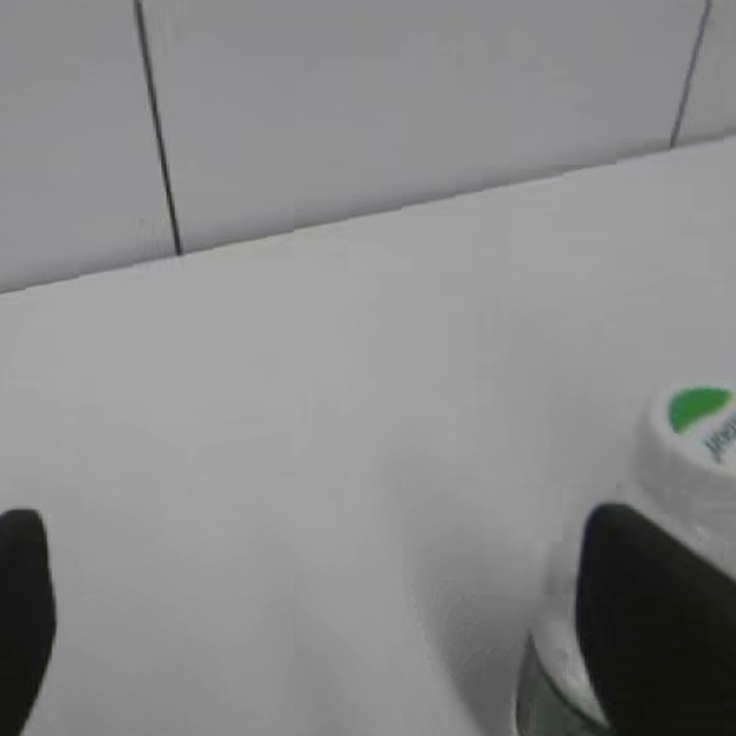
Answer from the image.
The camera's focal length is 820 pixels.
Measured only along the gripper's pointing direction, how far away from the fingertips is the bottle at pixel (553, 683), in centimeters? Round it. 10
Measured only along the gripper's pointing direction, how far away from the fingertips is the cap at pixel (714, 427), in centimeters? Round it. 8
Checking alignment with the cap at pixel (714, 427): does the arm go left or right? right
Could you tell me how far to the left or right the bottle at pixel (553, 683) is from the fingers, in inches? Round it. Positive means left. -3
